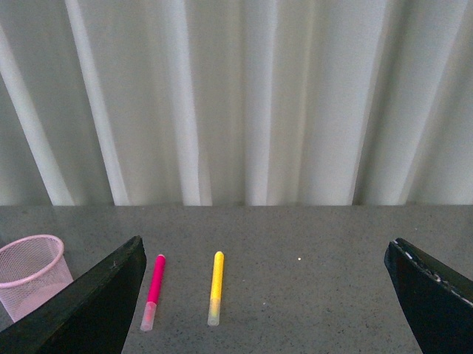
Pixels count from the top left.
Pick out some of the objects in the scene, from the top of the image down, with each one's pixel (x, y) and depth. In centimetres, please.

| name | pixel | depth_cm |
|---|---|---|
| pink basket | [33, 269] | 39.5 |
| yellow marker | [216, 291] | 43.0 |
| pink marker | [147, 322] | 39.2 |

